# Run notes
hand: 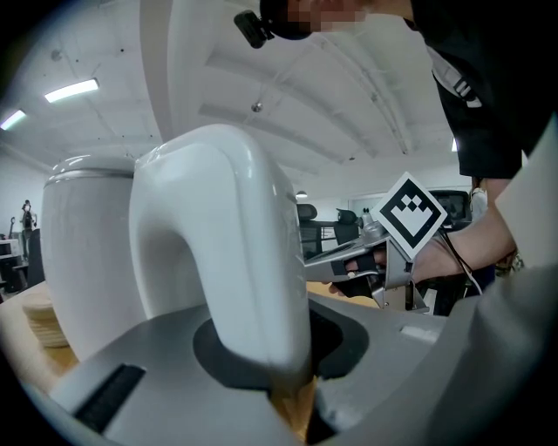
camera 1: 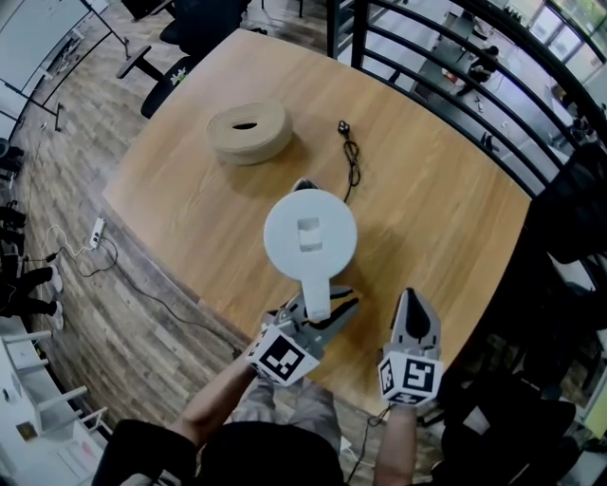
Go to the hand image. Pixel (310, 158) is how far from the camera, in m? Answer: 4.73
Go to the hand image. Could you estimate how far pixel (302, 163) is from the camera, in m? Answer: 5.11
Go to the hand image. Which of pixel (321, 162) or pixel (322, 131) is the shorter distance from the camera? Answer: pixel (322, 131)
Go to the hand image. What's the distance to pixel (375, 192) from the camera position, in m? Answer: 4.64
